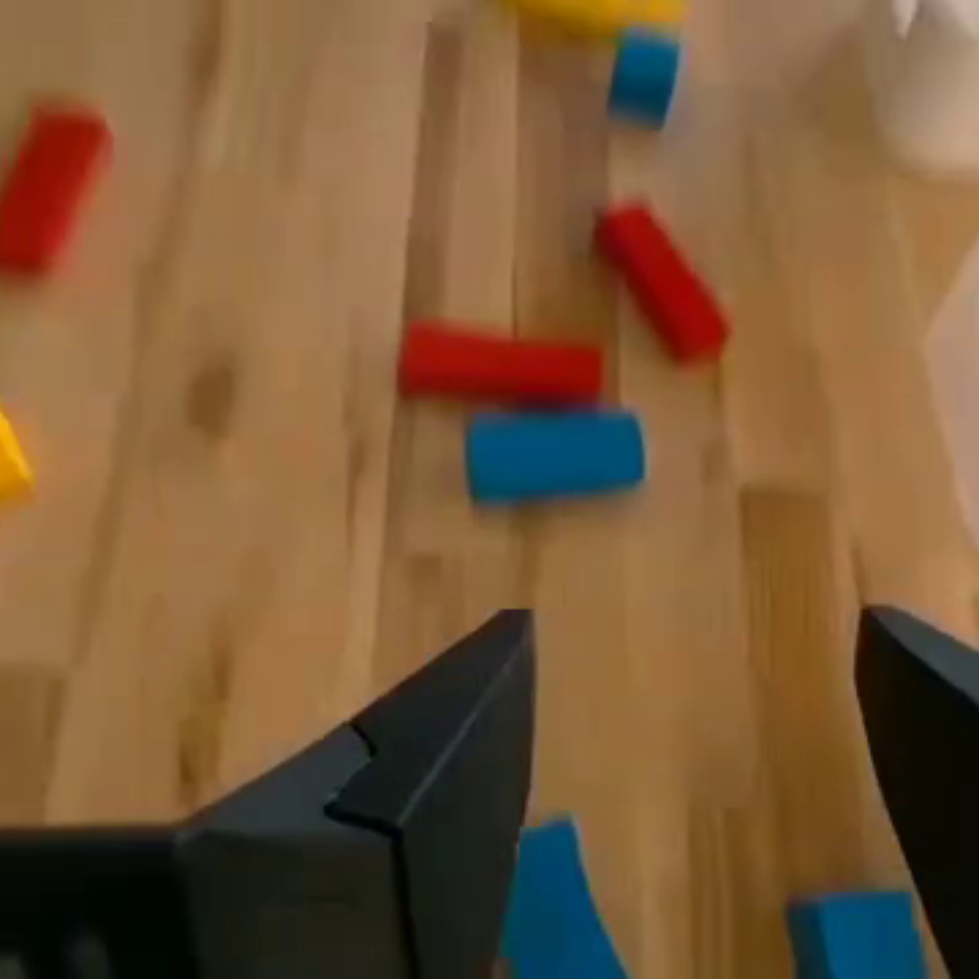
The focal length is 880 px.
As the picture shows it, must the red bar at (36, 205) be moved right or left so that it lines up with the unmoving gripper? right
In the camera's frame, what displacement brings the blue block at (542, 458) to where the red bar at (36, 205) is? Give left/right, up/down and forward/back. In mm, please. left: 195, up: 97, forward: 24
